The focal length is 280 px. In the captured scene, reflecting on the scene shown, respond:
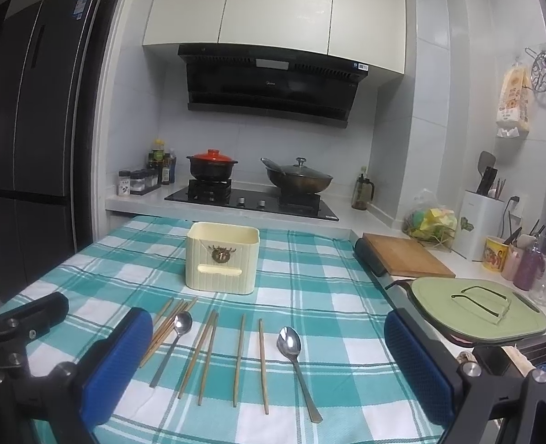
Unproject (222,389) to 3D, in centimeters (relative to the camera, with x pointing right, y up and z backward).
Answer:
(-7.1, -24.0, -34.9)

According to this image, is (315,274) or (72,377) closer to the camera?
(72,377)

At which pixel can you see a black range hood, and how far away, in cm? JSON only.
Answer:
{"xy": [272, 85], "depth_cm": 131.1}

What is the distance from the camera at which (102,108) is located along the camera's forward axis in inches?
34.88

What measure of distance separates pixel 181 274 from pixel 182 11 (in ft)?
3.933

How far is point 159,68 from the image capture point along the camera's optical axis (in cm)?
130.8

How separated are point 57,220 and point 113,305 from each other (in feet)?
2.764

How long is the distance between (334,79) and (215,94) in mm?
613

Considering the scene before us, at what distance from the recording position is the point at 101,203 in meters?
1.008

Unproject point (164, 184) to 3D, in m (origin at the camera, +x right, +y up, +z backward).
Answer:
(-0.598, 0.208, -1.470)

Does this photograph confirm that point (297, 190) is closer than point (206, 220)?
No

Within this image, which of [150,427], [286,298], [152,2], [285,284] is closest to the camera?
[150,427]

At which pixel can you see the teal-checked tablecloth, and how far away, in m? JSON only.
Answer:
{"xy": [318, 289], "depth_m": 0.688}

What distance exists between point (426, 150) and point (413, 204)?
248 mm

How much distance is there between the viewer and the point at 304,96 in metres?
1.344

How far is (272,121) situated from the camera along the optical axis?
4.995 ft

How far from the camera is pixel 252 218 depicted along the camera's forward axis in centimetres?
106.2

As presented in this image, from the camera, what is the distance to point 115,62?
0.865m

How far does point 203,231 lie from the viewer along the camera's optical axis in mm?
688
